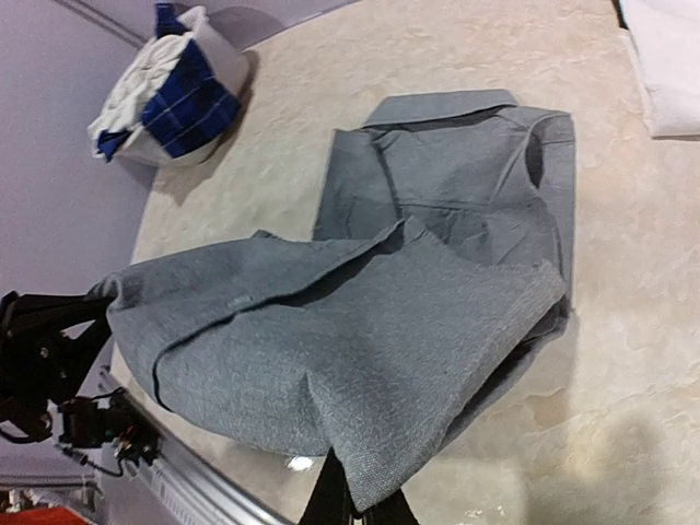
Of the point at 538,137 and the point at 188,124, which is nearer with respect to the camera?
the point at 538,137

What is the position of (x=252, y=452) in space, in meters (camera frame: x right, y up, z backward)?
(-0.116, -0.221, -0.384)

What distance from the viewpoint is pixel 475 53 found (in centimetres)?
34.7

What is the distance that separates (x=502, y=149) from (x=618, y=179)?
10.3 cm

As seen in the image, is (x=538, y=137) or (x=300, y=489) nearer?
(x=300, y=489)

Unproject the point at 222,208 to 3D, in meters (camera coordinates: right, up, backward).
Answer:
(-0.192, 0.078, -0.529)

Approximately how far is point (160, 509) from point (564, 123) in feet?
2.481

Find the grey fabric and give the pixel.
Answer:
[361, 339]

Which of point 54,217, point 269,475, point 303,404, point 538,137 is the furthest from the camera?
point 54,217

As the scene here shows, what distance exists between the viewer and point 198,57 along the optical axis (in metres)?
0.467

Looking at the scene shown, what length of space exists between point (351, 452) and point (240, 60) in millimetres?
661

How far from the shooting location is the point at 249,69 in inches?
23.87

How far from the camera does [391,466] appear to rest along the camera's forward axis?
0.238 feet

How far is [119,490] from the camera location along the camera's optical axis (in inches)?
21.84

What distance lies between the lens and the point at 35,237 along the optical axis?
0.548 meters

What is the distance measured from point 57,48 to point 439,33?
2.470 ft

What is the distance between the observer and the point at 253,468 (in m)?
0.379

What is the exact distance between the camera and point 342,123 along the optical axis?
0.429 metres
